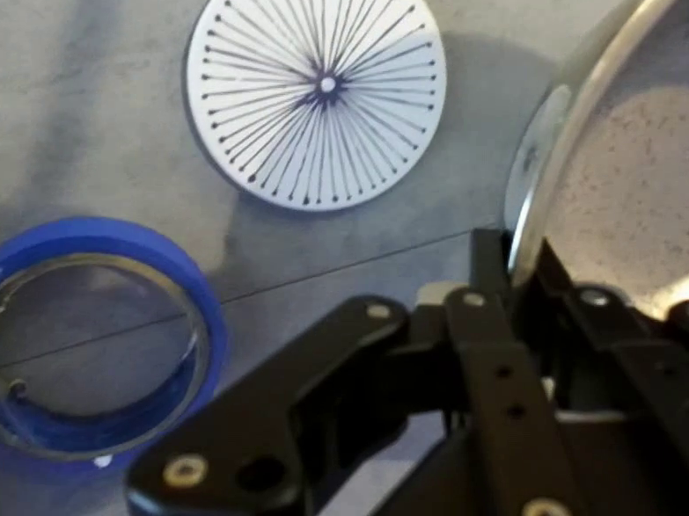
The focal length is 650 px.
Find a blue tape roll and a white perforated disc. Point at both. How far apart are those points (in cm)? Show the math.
Blue tape roll: at (71, 439), depth ~ 24.9 cm
White perforated disc: at (314, 53), depth ~ 24.9 cm
Offset across the image ~ 17.6 cm
Depth offset = 24.9 - 24.9 = 0.0 cm
Distance = sqrt(offset across the image**2 + depth offset**2) = sqrt(17.6**2 + 0.0**2) = 17.6 cm
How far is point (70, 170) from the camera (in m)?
0.237
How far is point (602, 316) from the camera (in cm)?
12.1
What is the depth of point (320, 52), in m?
0.249
